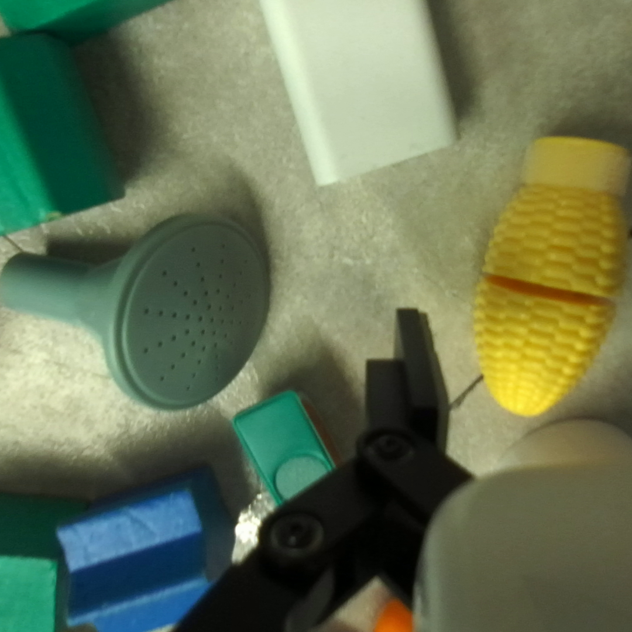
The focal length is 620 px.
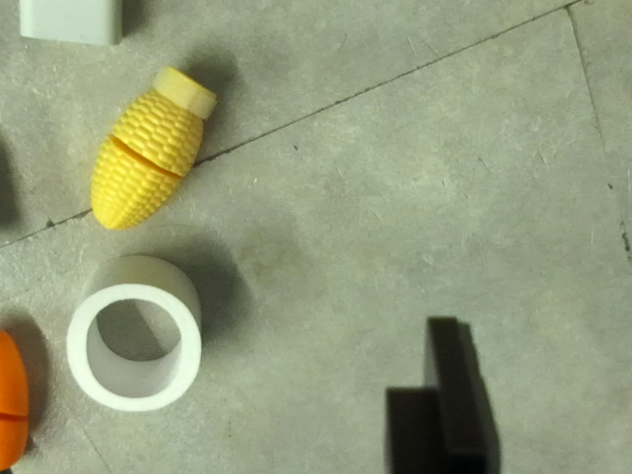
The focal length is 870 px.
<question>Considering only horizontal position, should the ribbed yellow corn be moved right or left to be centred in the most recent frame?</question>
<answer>right</answer>
